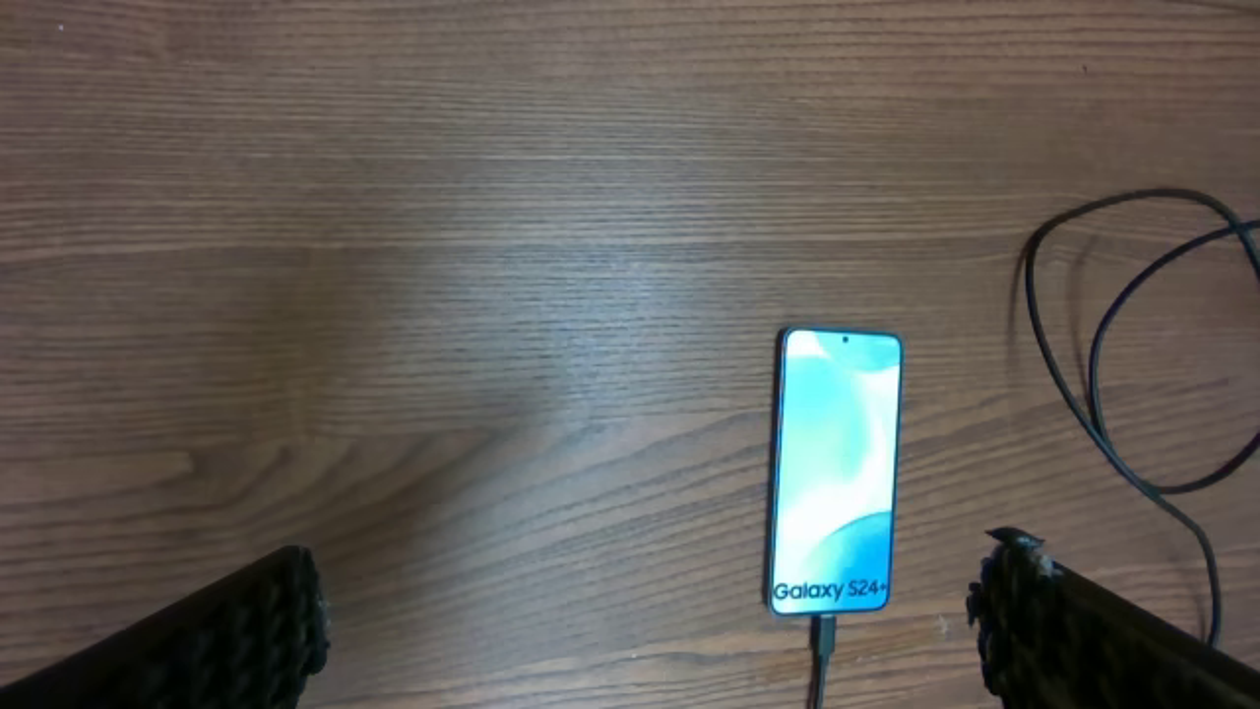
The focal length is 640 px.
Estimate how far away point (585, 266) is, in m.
0.325
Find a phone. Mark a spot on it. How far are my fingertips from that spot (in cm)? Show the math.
Where the fingertips would meet: at (625, 582), depth ≈ 9.5 cm
Phone: at (837, 392), depth ≈ 35.3 cm
Forward = object depth - fingertip depth = 35.3 - 9.5 = 25.8 cm
Right of the fingertips ≈ 11.5 cm
Down from the fingertips ≈ -1.3 cm
Straight-line distance = sqrt(forward^2 + right^2 + down^2) = sqrt(25.8^2 + 11.5^2 + (-1.3)^2) = 28.3 cm
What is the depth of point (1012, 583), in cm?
8.8
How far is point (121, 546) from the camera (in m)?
0.274
